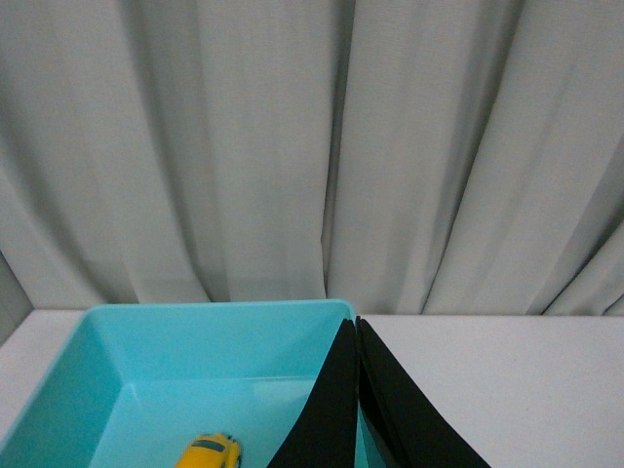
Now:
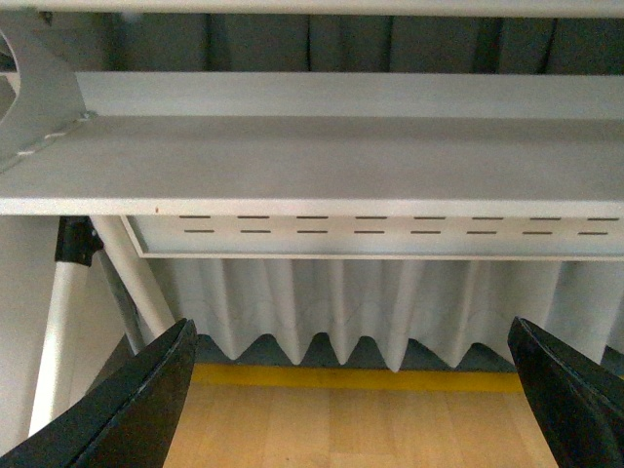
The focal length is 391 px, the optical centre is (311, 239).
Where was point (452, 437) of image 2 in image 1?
out of view
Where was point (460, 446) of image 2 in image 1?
out of view
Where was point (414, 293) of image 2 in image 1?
hidden
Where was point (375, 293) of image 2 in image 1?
hidden
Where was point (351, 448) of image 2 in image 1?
out of view
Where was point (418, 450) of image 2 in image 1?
out of view
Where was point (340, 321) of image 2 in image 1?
hidden
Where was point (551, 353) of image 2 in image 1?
on the gripper
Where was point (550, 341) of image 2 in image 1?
on the gripper
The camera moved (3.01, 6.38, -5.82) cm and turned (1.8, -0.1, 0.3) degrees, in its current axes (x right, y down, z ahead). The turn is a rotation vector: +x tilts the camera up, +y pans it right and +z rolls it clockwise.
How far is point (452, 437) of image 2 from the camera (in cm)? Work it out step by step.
Match in image 1: out of view, so can't triangulate
Estimated depth ≈ 72.4 cm
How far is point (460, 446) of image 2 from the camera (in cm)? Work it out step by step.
Match in image 1: out of view, so can't triangulate
Estimated depth ≈ 70.7 cm
